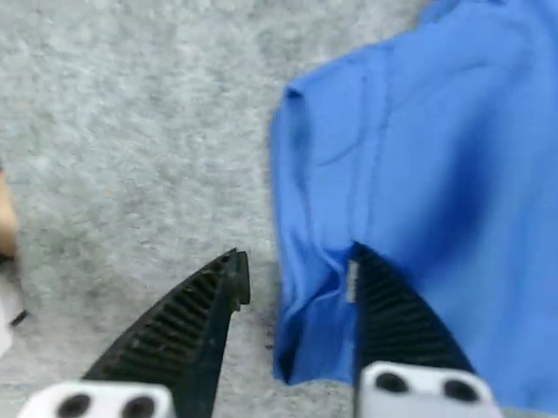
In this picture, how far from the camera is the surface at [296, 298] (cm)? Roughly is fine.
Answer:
12 centimetres
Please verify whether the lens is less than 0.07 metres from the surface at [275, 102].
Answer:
No
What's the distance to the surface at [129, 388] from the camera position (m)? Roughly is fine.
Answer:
0.07 metres
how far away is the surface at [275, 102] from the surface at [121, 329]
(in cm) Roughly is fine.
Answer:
10 centimetres
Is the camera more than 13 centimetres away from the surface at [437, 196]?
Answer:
No
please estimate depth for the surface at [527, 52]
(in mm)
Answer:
87 millimetres
